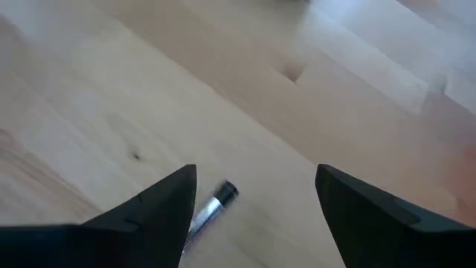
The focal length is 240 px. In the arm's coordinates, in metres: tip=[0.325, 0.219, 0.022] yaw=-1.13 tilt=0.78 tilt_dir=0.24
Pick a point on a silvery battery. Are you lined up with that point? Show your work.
Silvery battery: pixel (216, 201)
Where the gripper would land, going straight down: (241, 188)
Error right in the image ~ -0.015 m
Error up in the image ~ -0.008 m
Image right, in the arm's axes = (cos(yaw), sin(yaw)) = (cos(-1.13), sin(-1.13)) = (0.427, -0.904)
Image up, in the arm's axes = (-sin(yaw), cos(yaw)) = (0.904, 0.427)
Move = error right * image right + error up * image up = -0.015 * (0.427, -0.904) + (-0.008) * (0.904, 0.427) = (-0.014, 0.010) m
Goal = tip + move = (0.325, 0.219) + (-0.014, 0.010) = (0.311, 0.229) m
Distance to move = sqrt((-0.014)**2 + 0.010**2) = 0.017 m
Lined up (within 0.02 m)? 0.017 < 0.02, so yes
